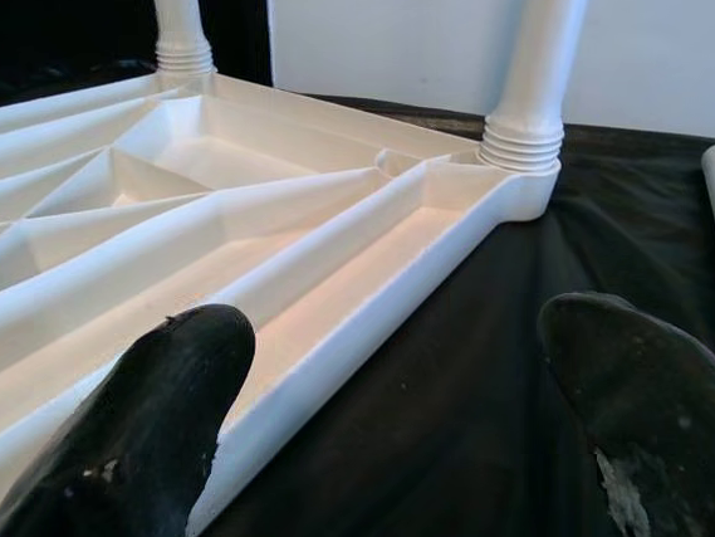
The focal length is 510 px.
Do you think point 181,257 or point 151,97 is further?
point 151,97

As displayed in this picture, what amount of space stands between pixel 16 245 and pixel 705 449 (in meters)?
0.25

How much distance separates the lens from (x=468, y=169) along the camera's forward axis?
0.28 m

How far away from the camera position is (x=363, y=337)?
184mm

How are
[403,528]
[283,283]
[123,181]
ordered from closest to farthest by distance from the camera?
[403,528]
[283,283]
[123,181]

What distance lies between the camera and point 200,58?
0.42 meters

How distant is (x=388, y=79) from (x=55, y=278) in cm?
37.8

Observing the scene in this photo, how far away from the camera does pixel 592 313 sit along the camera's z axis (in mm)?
86

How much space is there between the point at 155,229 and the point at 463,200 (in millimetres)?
162

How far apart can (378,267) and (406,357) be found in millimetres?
56

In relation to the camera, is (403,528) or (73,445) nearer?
(73,445)

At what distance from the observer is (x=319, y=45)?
1.648 feet

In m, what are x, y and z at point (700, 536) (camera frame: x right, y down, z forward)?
(0.041, 0.032, 0.061)

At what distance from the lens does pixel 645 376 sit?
7.2cm

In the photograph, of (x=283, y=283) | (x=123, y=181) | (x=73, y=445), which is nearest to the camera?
(x=73, y=445)

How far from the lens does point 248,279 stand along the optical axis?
0.20 meters

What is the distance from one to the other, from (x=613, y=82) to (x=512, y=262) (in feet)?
0.87

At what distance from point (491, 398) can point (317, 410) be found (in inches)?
2.43

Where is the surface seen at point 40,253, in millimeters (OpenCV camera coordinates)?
(-140, -7, 224)

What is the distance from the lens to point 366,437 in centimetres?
16.6

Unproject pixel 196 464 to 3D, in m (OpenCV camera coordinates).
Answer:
(-0.024, 0.029, 0.077)

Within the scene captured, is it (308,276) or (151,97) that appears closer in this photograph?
(308,276)

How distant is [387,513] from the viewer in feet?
0.47
